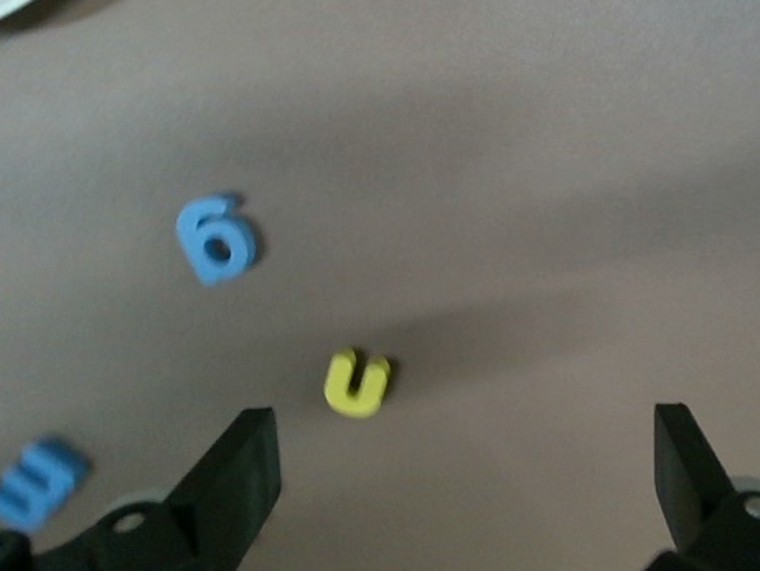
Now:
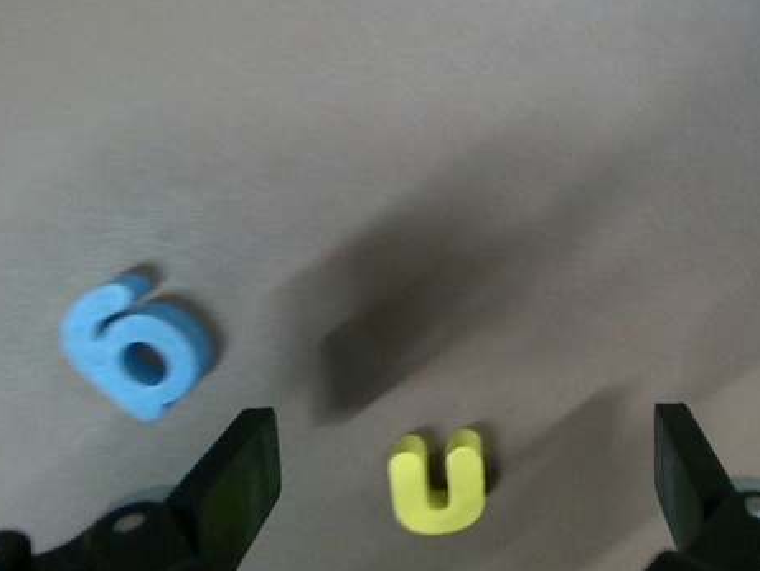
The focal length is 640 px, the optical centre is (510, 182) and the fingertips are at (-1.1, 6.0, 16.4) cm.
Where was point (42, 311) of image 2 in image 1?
[166, 200]
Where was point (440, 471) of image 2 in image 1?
[359, 375]
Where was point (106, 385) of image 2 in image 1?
[191, 258]
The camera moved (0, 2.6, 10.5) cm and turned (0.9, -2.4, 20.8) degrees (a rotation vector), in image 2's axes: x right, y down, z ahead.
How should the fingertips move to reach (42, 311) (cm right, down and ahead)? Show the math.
Same point in image 1: (166, 200)
Lens distortion: small
Without the rotation = (166, 200) rotated by (-0.9, 2.4, -20.8) degrees = (228, 323)
Parallax in x = 228 - 42 = 186 px
Pixels from centre = 228 - 510 = -282 px
Depth = (focal length * move right - pixels from centre * move ahead) / parallax = (640 * 0 - (-282) * 10.5) / 186 = (0 - (-2961)) / 186 = 2961 / 186 = 15.9 cm
Right of the camera ≈ -11.8 cm
Down from the camera ≈ 3.2 cm
Offset = (right, down, depth) - fingertips = (-11.8, 3.2, 15.9) - (-1.1, 6.0, 16.4) = (-10.7, -2.8, -0.5) cm
Between the fingers? no
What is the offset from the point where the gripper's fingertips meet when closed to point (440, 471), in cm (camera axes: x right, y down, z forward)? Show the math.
Same point in image 1: (359, 375)
Lens distortion: small
Without the rotation = (359, 375) rotated by (-0.9, 2.4, -20.8) degrees = (465, 421)
Parallax in y = 421 - 471 = -50 px
Pixels from centre = 421 - 182 = 239 px
Depth = (focal length * move down - pixels from centre * move ahead) / parallax = (640 * 2.6 - 239 * 10.5) / (-50) = (1664 - 2509.5) / (-50) = -845.5 / (-50) = 16.9 cm
Right of the camera = (x - centre x) * depth / focal length = (440 - 510) * 16.9 / 640 = -1.8 cm
Down from the camera = (y - centre y) * depth / focal length = (471 - 182) * 16.9 / 640 = 7.6 cm
Offset = (right, down, depth) - fingertips = (-1.8, 7.6, 16.9) - (-1.1, 6.0, 16.4) = (-0.7, 1.6, 0.5) cm
Between the fingers? no
